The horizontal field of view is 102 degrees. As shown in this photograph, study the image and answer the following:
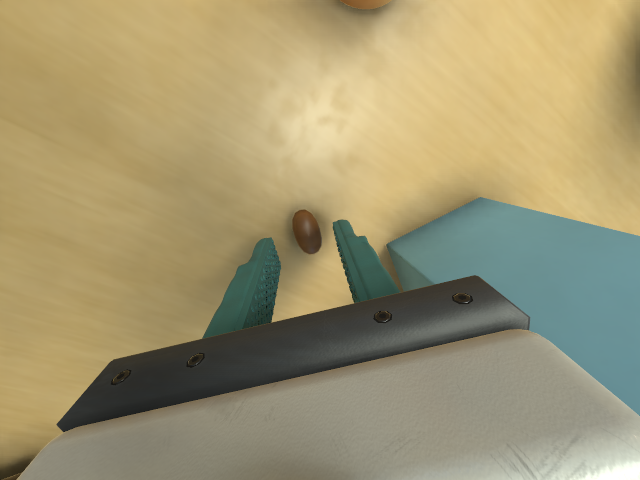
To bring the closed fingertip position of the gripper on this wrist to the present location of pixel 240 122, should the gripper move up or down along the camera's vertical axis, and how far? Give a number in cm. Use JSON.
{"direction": "up", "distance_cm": 8.8}

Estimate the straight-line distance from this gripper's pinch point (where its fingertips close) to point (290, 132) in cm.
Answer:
8.6

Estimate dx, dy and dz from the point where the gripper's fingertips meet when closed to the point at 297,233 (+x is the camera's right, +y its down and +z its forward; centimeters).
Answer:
(-0.8, -0.8, 2.0)

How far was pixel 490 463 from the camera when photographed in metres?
0.035

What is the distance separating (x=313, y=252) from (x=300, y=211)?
3.5cm

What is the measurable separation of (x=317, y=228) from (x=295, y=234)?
18mm

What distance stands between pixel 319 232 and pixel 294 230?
0.80 inches

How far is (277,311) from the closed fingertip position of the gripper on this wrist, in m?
0.094

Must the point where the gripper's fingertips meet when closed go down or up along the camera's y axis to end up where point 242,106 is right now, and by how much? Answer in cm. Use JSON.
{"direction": "up", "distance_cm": 9.8}

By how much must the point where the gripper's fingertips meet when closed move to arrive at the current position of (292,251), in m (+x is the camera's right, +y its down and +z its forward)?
(-0.014, 0.007, 0.044)

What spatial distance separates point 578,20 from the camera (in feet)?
0.675

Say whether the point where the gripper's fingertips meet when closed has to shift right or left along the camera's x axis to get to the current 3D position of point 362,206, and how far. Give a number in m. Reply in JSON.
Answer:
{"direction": "right", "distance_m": 0.047}

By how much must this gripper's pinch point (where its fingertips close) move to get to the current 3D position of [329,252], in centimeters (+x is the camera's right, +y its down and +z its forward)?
(1.9, 0.8, 5.0)

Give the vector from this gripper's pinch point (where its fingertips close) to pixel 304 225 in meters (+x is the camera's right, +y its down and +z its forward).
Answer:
(-0.002, -0.015, 0.017)

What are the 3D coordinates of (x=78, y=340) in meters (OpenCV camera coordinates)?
(-0.206, 0.086, 0.222)

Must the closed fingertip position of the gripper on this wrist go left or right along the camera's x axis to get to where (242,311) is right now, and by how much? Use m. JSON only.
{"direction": "left", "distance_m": 0.021}

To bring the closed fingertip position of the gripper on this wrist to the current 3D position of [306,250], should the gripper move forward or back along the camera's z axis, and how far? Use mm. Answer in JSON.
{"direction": "forward", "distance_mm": 26}

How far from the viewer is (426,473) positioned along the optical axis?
0.118 ft

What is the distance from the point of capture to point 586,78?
0.223m

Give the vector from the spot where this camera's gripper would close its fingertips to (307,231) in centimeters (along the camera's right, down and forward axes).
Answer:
(0.0, -1.0, 1.8)
